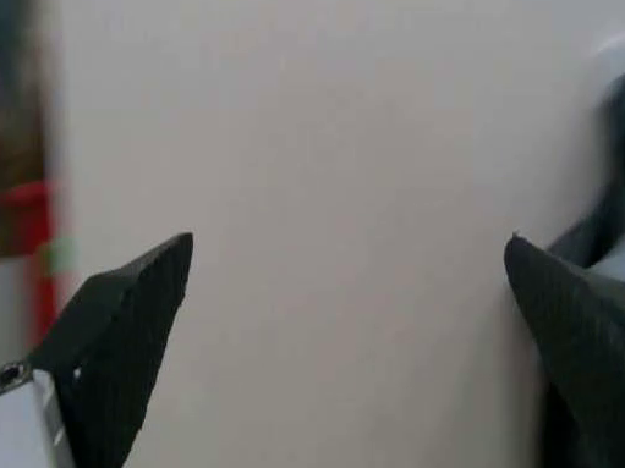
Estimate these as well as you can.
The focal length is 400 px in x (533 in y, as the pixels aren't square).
(1) Tell me the distance between the camera and point column 231, row 368.
Options: 83.3 centimeters | 58.7 centimeters | 41.4 centimeters
Solution: 41.4 centimeters
(2) Seen from the camera, which is farther off, point column 223, row 307 or point column 614, row 373?
Options: point column 614, row 373 | point column 223, row 307
Solution: point column 223, row 307
(3) Judge whether point column 569, row 15 lies more than 80 centimeters away from the camera.
Options: Yes | No
Solution: No
(4) how far away is point column 228, row 50 from the camera in this shot
Options: 71.7 centimeters | 41.1 centimeters | 125.0 centimeters
Solution: 41.1 centimeters
(5) How far does the camera sit from point column 130, row 169?
Options: 74.2 centimeters | 132.9 centimeters | 41.4 centimeters | 238.0 centimeters
Solution: 41.4 centimeters
(6) What is the Euclidean distance between point column 614, row 373 and point column 228, row 50?
Options: 25.7 centimeters | 39.8 centimeters
Solution: 39.8 centimeters
(7) For this image, determine the depth of point column 251, row 47.
Options: 41.0 centimeters | 62.1 centimeters | 93.9 centimeters | 142.1 centimeters
Solution: 41.0 centimeters
